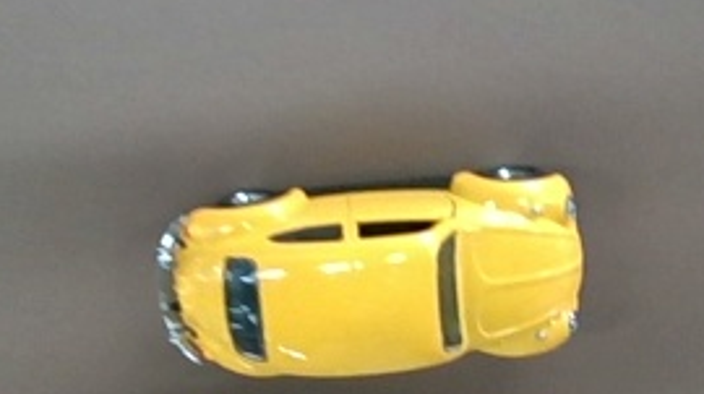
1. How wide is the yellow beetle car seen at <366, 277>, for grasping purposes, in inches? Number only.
1.9
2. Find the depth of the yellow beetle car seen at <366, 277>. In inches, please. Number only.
9.4
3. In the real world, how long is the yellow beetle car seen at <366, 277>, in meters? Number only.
0.110
